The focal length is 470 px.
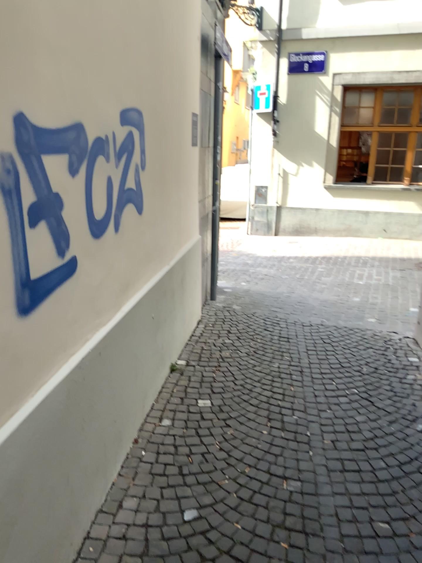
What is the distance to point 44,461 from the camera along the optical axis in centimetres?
162

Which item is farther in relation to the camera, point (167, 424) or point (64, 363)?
point (167, 424)

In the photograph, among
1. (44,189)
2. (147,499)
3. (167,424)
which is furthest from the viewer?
(167,424)

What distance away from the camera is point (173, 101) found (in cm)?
373

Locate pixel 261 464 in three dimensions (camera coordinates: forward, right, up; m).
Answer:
(2.44, 0.27, -0.99)

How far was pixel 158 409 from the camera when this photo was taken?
2896 millimetres

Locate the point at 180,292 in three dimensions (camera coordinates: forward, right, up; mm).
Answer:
(4105, -263, -151)

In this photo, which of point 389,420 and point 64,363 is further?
point 389,420

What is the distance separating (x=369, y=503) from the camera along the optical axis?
2.20 m

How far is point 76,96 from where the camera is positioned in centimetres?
183

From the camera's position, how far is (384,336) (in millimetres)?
4242

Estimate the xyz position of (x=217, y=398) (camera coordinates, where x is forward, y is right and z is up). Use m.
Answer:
(3.09, 0.05, -0.81)

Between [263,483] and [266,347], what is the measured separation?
5.78 ft

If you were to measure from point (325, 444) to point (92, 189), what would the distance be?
187 centimetres

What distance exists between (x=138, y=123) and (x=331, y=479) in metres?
2.19

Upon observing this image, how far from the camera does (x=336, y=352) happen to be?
3.92 metres

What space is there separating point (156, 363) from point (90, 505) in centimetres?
130

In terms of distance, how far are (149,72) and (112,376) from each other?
6.17ft

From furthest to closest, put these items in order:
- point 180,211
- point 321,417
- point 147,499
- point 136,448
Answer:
point 180,211, point 321,417, point 136,448, point 147,499

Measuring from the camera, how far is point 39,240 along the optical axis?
157 centimetres

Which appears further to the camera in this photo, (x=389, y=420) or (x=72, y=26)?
(x=389, y=420)

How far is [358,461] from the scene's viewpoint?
98.3 inches

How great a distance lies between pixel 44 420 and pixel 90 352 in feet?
1.50
